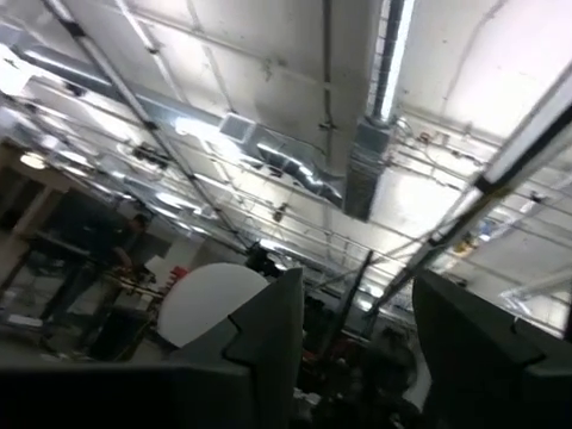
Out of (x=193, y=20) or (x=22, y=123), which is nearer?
(x=193, y=20)

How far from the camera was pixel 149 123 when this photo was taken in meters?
3.892

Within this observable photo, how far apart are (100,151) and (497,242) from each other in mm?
4542

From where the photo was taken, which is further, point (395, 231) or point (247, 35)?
point (395, 231)

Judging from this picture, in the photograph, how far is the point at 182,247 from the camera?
15.409ft

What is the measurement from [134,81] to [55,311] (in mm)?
2243

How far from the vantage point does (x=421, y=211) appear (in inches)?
137.04

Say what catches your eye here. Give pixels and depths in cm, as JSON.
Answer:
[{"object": "ceiling", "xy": [417, 200], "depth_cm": 336.2}]

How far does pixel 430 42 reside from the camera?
6.712ft

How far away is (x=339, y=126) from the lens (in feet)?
10.029

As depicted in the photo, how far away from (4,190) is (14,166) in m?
0.306

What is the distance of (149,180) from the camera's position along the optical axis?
4.918 metres

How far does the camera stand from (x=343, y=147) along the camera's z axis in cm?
326.6

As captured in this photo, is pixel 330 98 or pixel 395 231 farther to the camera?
pixel 395 231

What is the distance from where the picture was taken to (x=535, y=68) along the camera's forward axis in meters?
1.862

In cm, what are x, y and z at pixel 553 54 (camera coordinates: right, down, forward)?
(131.1, -78.9, 175.9)

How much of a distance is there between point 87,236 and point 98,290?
658 millimetres

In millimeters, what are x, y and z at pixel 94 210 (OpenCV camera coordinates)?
(-2108, -45, 4502)
